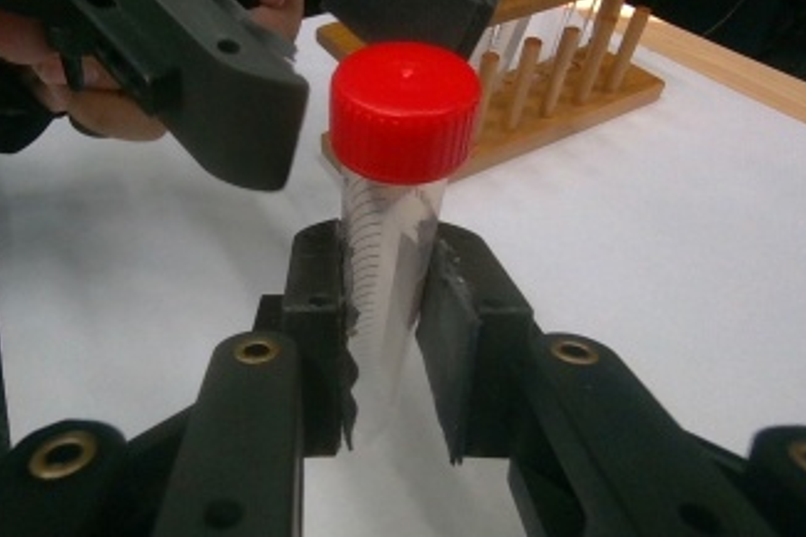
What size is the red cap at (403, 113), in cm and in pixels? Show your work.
Physical size ≈ 1.6 cm
Edges: (330, 113), (475, 113)
Size in pixels = 475 - 330 = 145 px
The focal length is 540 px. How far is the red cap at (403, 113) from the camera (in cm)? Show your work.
Depth = focal length · physical size / size in pixels = 540 · 1.6 / 145 = 6.0 cm
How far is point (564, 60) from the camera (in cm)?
31.7
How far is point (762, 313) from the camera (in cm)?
25.5
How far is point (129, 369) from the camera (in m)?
0.24
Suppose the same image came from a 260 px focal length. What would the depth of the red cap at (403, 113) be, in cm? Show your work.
Depth = focal length · physical size / size in pixels = 260 · 1.6 / 145 = 2.9 cm
